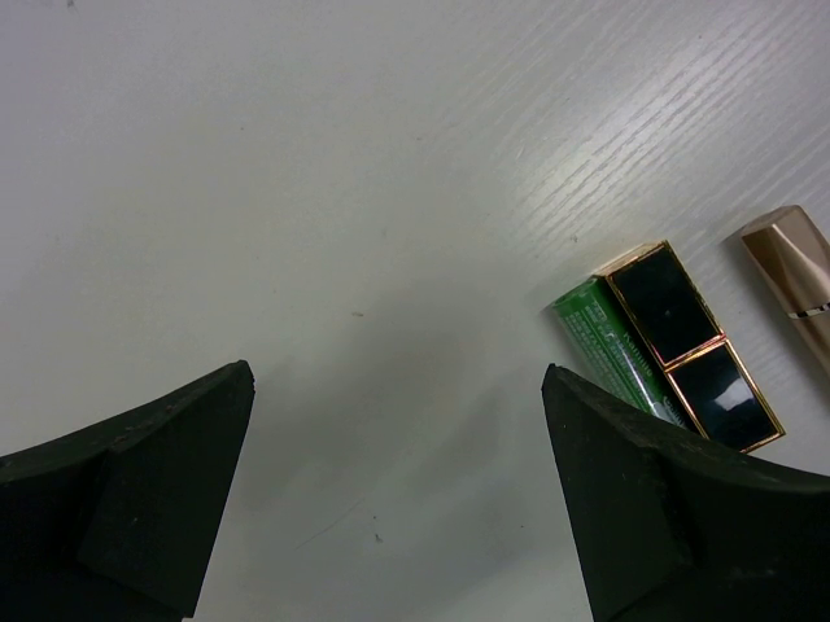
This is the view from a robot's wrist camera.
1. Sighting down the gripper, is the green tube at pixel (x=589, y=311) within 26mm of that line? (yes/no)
no
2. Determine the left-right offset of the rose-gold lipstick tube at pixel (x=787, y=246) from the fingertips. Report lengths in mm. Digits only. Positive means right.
124
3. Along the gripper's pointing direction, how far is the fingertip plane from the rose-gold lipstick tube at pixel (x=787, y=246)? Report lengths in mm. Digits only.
36
